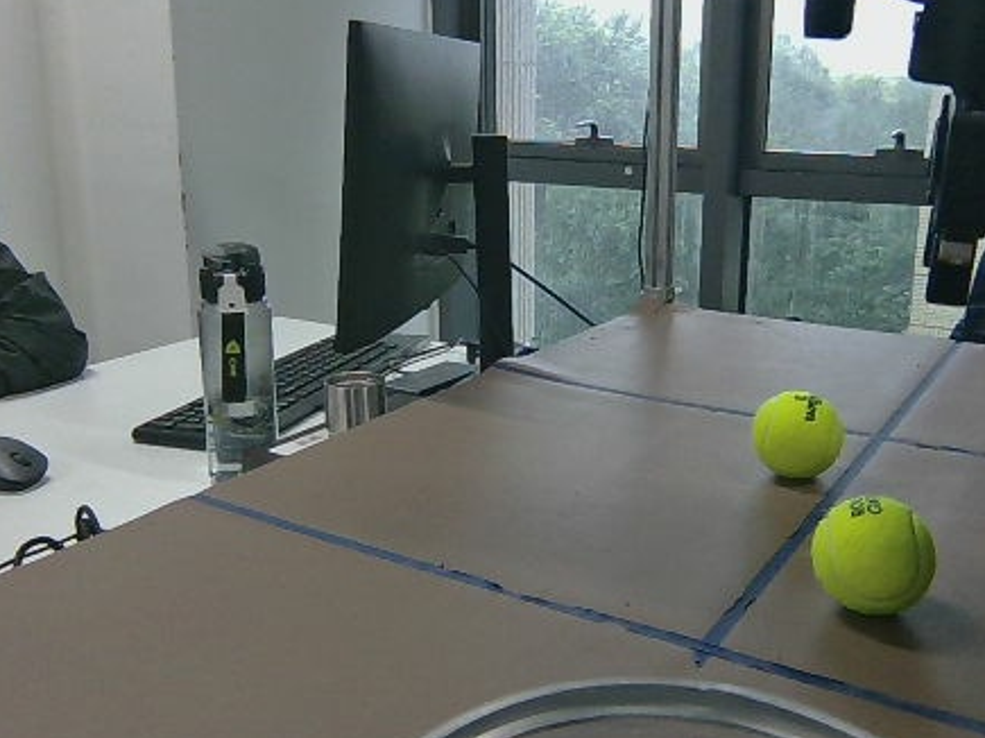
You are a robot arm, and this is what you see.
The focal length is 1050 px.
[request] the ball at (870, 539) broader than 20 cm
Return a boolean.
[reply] False
